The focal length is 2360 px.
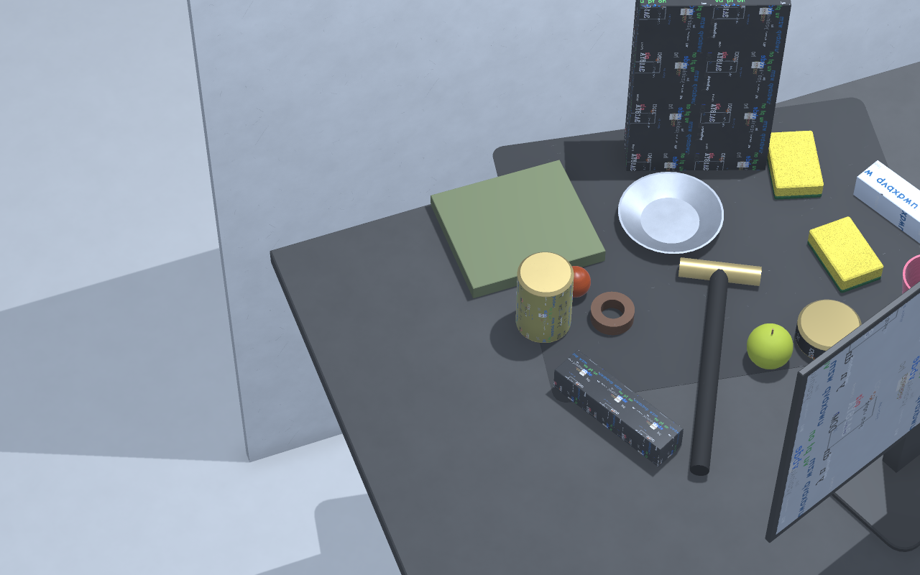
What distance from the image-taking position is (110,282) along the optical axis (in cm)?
436.3

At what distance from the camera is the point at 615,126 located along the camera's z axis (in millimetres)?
3767

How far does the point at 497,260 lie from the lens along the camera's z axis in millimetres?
3196

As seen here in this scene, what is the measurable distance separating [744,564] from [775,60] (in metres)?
0.683

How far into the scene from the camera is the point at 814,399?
2609mm

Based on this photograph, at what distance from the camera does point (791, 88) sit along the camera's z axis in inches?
152.05

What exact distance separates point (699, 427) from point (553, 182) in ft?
1.470

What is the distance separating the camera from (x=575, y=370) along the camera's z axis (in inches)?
120.63

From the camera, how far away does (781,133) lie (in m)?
3.328

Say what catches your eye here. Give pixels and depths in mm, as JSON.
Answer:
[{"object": "can", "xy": [544, 297], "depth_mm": 3055}]

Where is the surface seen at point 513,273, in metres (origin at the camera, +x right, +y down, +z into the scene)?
(0.072, -0.019, 3.182)

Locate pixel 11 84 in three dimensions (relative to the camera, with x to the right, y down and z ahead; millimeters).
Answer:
(-887, -401, 4662)

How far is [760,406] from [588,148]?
1.610 ft

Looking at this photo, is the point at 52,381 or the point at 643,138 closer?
the point at 643,138

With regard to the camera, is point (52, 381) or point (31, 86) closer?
point (52, 381)

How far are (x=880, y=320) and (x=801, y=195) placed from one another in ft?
2.341

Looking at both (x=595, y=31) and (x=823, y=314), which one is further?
(x=595, y=31)

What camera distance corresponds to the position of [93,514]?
13.307 feet
